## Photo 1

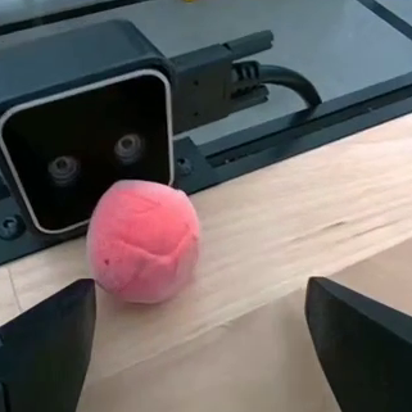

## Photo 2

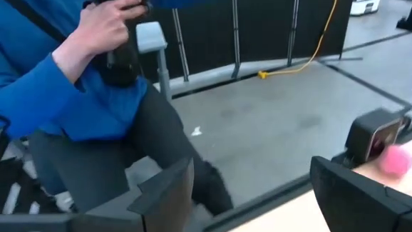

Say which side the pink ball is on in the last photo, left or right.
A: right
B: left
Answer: A
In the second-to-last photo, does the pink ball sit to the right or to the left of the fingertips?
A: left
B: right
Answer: A
